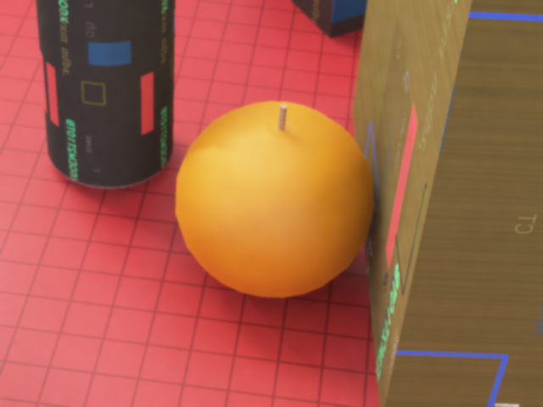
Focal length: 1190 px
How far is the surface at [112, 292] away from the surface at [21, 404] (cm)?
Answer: Approximately 6.0 centimetres
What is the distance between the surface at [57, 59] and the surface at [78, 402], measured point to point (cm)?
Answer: Approximately 12.9 centimetres
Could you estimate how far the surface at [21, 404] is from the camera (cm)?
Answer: Approximately 41.1 centimetres
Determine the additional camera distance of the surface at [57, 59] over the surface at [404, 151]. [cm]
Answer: Approximately 6.0 centimetres
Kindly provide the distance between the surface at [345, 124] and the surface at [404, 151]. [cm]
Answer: Approximately 14.6 centimetres
